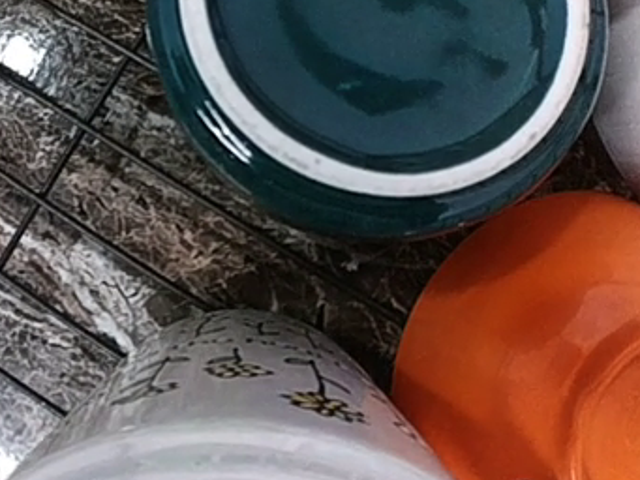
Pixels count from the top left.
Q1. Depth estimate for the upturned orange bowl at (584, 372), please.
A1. 137 mm

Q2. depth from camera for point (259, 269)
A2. 206 mm

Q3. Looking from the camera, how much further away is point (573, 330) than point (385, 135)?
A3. 44 mm

